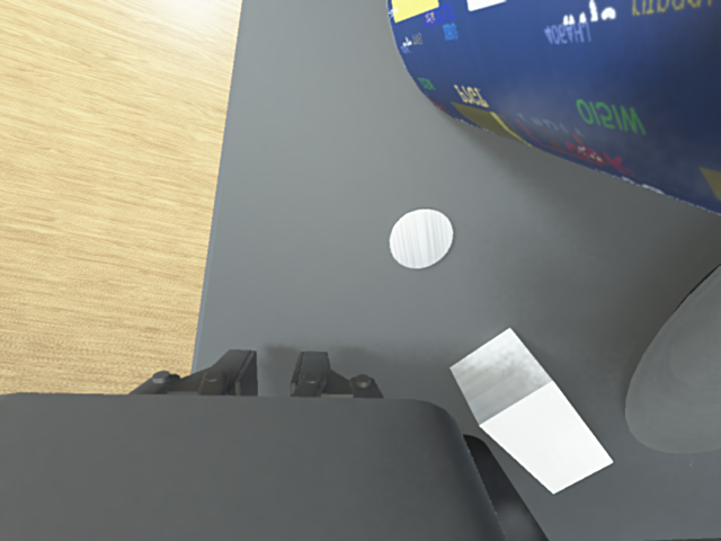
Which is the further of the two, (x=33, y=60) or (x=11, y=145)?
(x=11, y=145)

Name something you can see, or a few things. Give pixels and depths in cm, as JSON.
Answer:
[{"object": "coin", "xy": [420, 238], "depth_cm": 12.8}, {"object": "block", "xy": [527, 413], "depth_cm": 14.2}]

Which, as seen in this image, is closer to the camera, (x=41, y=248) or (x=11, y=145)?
(x=11, y=145)

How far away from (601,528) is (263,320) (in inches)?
13.56

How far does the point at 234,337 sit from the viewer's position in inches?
5.48

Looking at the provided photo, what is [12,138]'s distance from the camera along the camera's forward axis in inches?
29.51

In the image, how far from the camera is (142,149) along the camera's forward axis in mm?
799

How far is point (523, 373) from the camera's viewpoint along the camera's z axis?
0.471 feet

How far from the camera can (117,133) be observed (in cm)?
77.6

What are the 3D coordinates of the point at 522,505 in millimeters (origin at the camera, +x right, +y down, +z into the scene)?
(76, 110, 168)

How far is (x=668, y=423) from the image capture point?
0.648 feet

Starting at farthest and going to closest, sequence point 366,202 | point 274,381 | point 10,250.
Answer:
point 10,250, point 274,381, point 366,202

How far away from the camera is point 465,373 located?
0.160 meters

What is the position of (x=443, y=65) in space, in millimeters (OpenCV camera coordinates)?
(17, -41, 71)

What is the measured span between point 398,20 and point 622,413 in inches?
9.50

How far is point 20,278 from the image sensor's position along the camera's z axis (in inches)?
35.49

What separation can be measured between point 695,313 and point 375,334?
0.508 ft

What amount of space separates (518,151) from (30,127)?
100.4 cm
